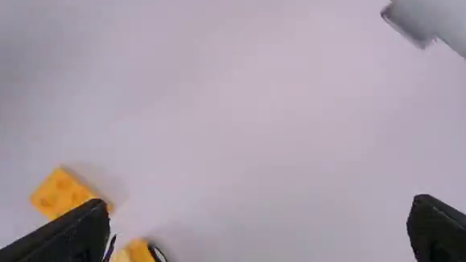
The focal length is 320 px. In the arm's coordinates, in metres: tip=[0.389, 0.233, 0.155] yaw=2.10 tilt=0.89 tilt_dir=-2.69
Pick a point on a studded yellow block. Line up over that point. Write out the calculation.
Studded yellow block: pixel (59, 194)
Spot straight below the gripper: (242, 235)
Error right in the image ≈ -0.145 m
Error up in the image ≈ 0.029 m
Image right, in the arm's axes = (cos(yaw), sin(yaw)) = (cos(2.10), sin(2.10)) = (-0.505, 0.863)
Image up, in the arm's axes = (-sin(yaw), cos(yaw)) = (-0.863, -0.505)
Move = error right × image right + error up × image up = -0.145 × (-0.505, 0.863) + 0.029 × (-0.863, -0.505) = (0.048, -0.140) m
Target = tip + move = (0.389, 0.233) + (0.048, -0.140) = (0.437, 0.093) m
Distance to move = √(0.048² + (-0.140)²) = 0.148 m
Lined up before moving (within 0.02 m)? 0.148 ≥ 0.02, so no
